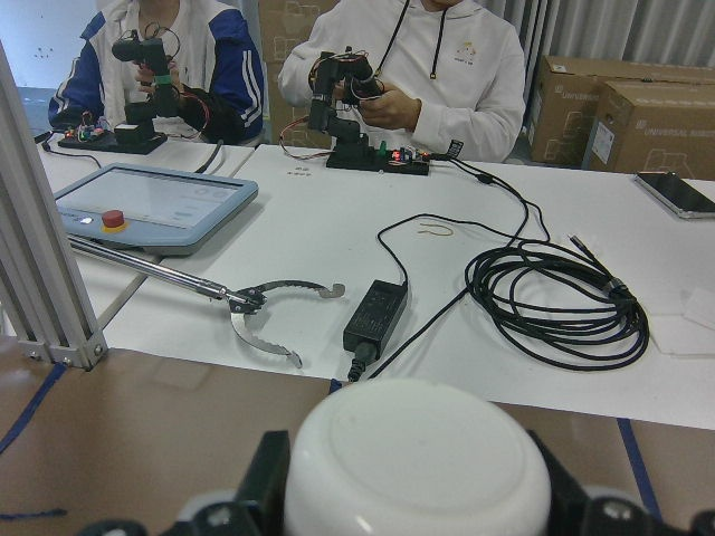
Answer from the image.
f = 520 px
- Quick one: how much further out is the surface at [175, 57] than the surface at [133, 369]?
- Around 88 centimetres
- How far back from the lens is the surface at [617, 267]?
- Around 74 centimetres
- The surface at [206, 203]: less than 100 centimetres from camera? (yes/no)
- Yes
